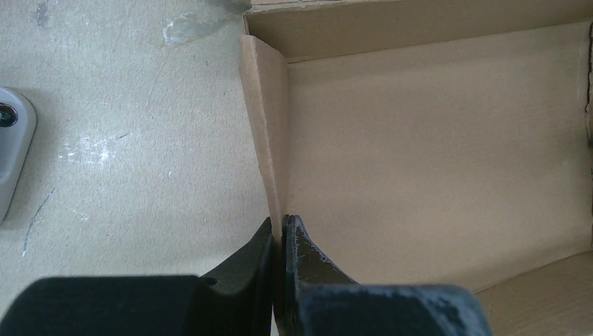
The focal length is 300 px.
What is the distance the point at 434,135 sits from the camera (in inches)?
7.92

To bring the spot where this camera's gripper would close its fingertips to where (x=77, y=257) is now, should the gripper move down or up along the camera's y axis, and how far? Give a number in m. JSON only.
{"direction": "down", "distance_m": 0.020}

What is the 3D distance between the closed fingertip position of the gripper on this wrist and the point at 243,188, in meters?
0.038

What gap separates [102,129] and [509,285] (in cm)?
28.5

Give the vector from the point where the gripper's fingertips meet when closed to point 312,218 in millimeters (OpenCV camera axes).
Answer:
(14, 5, 34)

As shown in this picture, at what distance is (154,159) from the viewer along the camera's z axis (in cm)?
15.8

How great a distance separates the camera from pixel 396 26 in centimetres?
16.7

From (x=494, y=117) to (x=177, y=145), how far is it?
212mm

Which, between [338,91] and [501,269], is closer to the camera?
[338,91]

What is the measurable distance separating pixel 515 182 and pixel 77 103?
0.286m

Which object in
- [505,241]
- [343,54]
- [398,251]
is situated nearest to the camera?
[343,54]

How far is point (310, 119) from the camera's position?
6.96 inches

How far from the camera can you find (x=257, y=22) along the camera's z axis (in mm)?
136

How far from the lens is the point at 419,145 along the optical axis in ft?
0.652

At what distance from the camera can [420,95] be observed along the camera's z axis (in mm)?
195

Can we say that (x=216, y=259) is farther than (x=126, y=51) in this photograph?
Yes

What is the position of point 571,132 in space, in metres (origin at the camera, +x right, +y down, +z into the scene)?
(0.212, -0.029, 0.234)

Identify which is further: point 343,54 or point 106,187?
point 343,54

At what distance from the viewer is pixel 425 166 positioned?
202 millimetres

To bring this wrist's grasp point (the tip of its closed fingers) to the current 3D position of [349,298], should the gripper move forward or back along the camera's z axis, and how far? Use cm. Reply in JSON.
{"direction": "back", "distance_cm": 11.6}

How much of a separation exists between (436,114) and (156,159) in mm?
174

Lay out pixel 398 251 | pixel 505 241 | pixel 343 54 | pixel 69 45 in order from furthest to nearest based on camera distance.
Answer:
pixel 505 241, pixel 398 251, pixel 343 54, pixel 69 45

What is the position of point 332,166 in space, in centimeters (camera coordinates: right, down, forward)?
(1.9, -0.2, 18.3)

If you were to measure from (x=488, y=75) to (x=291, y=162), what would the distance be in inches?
5.99

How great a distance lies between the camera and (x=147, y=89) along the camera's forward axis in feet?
0.506

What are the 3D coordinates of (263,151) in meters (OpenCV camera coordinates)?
(-0.016, -0.008, 0.133)

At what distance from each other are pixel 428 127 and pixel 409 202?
0.052 metres
